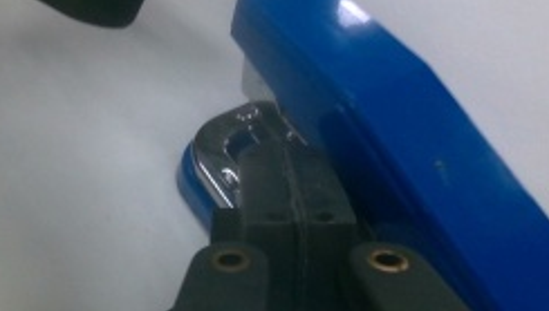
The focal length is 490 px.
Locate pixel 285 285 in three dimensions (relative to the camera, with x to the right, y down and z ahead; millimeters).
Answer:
(2, 20, 74)

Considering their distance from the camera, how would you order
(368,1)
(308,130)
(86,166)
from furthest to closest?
(368,1), (86,166), (308,130)

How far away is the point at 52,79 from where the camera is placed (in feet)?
0.549

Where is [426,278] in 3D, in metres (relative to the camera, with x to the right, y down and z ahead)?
(0.019, 0.016, 0.064)

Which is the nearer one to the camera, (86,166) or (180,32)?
(86,166)

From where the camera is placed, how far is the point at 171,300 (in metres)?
0.120

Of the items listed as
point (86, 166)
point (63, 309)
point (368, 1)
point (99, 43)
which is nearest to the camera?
point (63, 309)

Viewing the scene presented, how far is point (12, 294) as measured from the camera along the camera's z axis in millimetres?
116

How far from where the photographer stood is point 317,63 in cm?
9.8

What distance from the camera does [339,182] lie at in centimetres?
8.3

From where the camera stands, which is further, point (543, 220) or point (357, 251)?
point (543, 220)

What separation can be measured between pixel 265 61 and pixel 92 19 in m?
0.038

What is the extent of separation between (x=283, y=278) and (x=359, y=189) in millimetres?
22

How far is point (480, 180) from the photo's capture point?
92 millimetres

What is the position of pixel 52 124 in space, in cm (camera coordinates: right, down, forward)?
(-7.3, -1.0, 15.4)

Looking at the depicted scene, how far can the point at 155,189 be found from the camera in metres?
0.141

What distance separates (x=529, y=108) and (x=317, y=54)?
0.118 metres

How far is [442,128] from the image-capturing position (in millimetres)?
95

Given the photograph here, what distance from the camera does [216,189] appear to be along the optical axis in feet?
0.405

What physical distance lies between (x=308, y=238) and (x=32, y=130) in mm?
116

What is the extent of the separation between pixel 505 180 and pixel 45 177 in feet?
0.393

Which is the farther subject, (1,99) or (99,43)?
(99,43)

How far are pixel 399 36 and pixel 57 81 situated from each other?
0.136m
